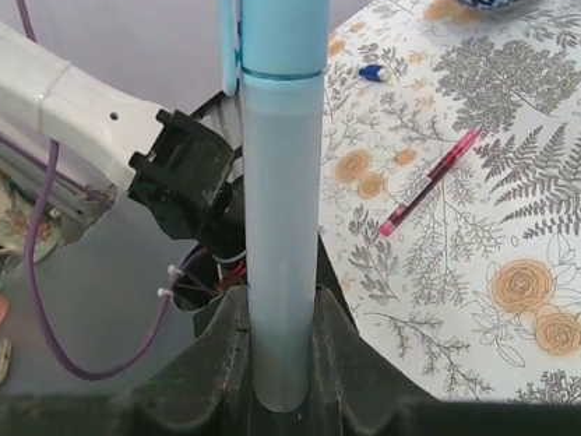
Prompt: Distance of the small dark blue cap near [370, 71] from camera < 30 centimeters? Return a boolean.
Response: False

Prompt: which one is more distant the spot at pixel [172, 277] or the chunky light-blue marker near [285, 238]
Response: The spot at pixel [172, 277].

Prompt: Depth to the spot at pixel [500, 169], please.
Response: 41.9 centimeters.

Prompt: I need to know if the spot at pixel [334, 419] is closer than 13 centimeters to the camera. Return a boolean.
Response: True

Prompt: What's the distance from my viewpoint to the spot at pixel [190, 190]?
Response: 44.4 centimeters.

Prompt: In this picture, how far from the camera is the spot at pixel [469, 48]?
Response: 52.6 centimeters.

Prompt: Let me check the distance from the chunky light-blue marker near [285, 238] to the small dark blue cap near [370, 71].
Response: 51.2 centimeters.

